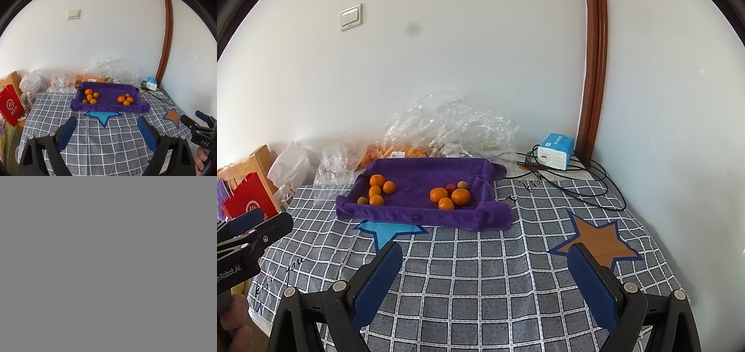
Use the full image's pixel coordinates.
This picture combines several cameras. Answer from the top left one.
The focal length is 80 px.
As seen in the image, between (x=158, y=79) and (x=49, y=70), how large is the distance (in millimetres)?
1012

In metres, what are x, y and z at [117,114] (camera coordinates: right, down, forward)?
(0.047, 0.096, 0.381)

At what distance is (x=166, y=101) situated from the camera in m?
0.501

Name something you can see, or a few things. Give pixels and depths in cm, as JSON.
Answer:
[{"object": "towel", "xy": [108, 107], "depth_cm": 37.6}]

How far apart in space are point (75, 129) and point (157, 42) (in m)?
0.862

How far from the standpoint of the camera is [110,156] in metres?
0.219

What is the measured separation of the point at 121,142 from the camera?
10.40 inches

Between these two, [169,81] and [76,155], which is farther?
[169,81]

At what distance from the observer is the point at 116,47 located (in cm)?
54.6

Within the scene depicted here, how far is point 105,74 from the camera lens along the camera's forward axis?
1.982 ft

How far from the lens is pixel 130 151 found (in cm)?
23.6

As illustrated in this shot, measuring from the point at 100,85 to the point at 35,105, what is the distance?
0.424 meters

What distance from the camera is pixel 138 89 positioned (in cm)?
54.8

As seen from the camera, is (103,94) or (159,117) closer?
(159,117)

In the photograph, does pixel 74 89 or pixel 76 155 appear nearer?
pixel 76 155

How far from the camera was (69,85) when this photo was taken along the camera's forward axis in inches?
18.28

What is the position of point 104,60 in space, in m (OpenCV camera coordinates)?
(-0.020, -0.212, 0.508)

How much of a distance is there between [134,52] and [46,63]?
716 mm
